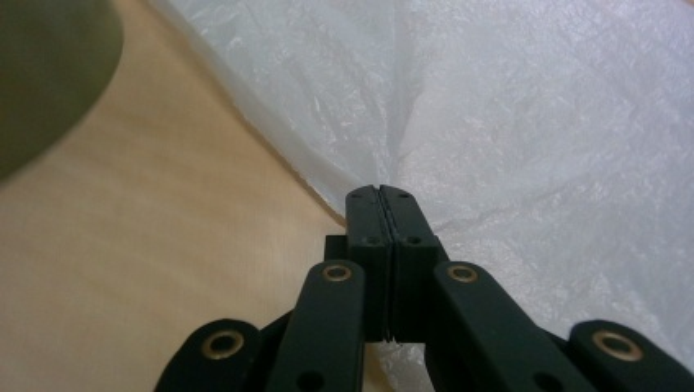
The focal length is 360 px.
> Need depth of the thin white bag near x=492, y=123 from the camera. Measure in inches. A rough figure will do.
7 in or so.
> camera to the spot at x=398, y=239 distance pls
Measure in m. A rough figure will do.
Approximately 0.08 m.
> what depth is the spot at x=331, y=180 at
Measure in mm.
160 mm.
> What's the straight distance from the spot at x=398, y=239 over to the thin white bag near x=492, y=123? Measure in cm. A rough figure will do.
About 13 cm, straight-line.
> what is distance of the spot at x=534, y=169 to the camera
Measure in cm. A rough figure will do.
That's 18 cm.
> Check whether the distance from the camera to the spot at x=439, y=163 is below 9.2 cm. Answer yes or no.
No.
